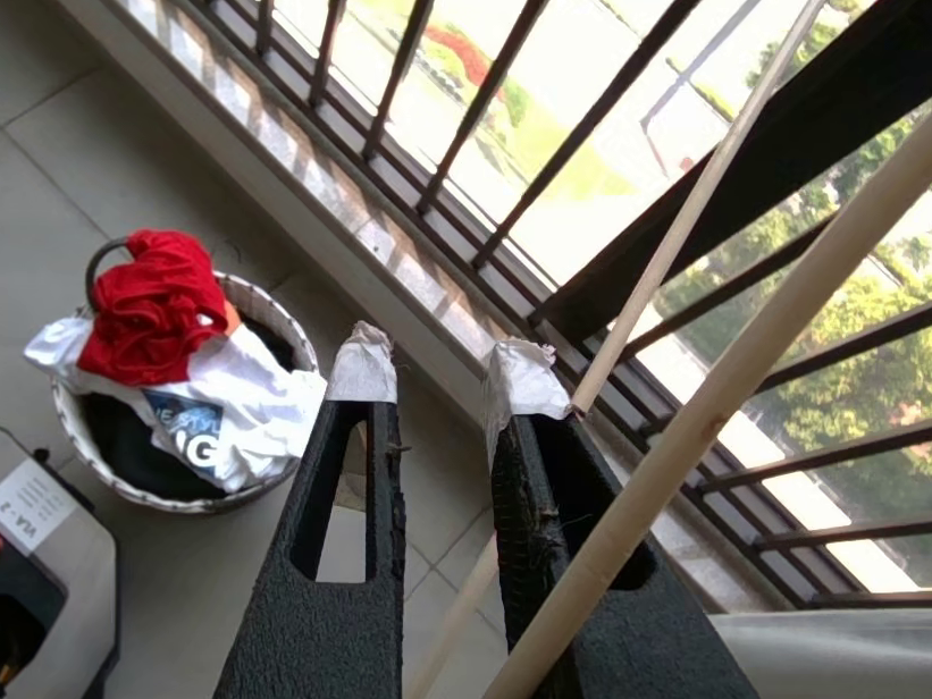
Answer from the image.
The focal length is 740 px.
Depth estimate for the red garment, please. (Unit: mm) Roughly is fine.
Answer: 991 mm from the camera.
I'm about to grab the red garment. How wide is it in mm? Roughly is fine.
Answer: Just about 177 mm.
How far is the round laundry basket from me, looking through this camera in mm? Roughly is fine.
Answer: 1131 mm or so.
